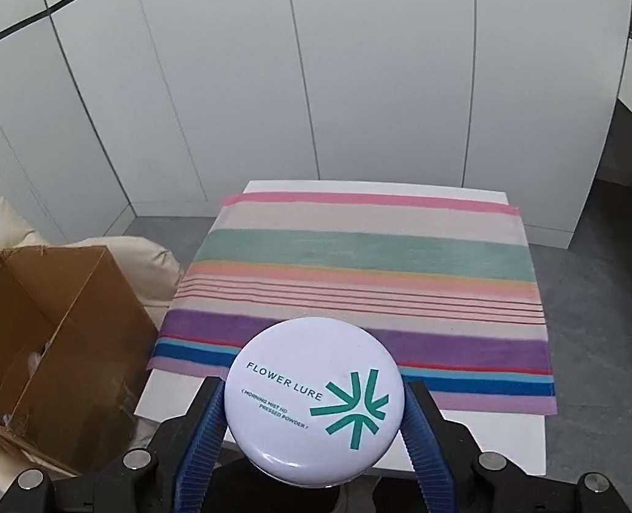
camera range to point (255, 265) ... 24.1 inches.
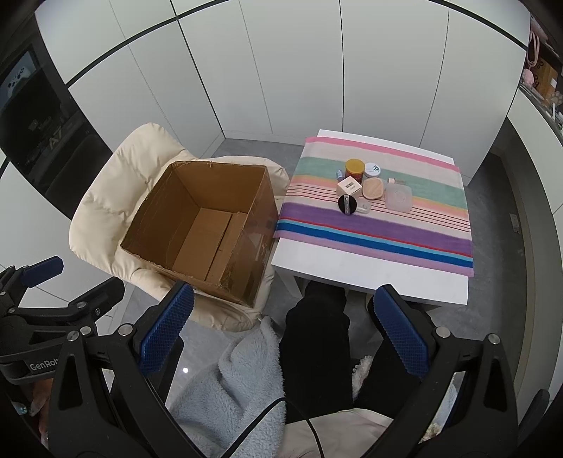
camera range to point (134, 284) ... 19.3 inches.
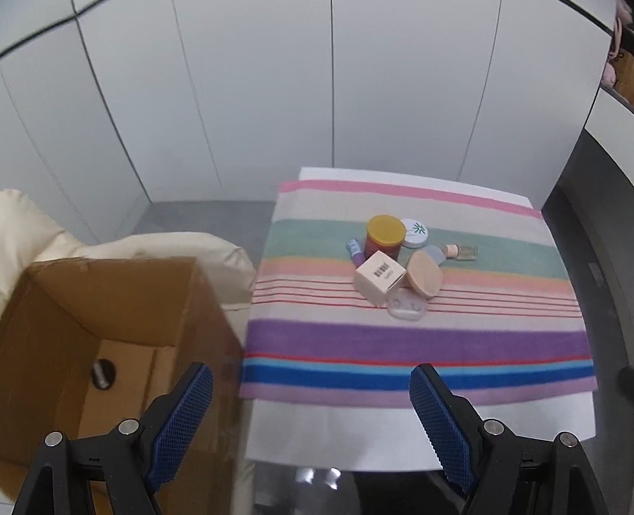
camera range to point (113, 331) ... 14.3 inches.
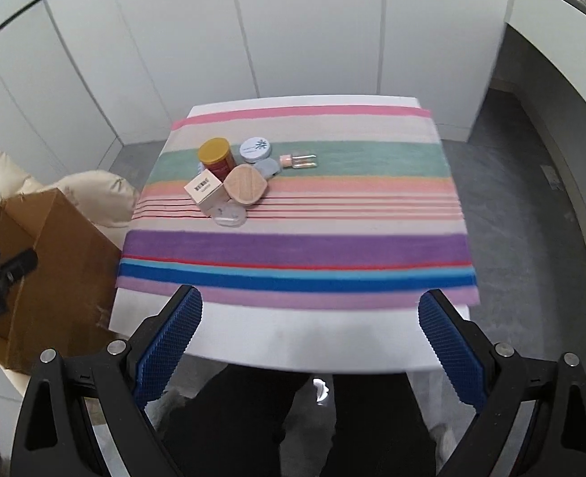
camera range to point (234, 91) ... 37.8 inches.
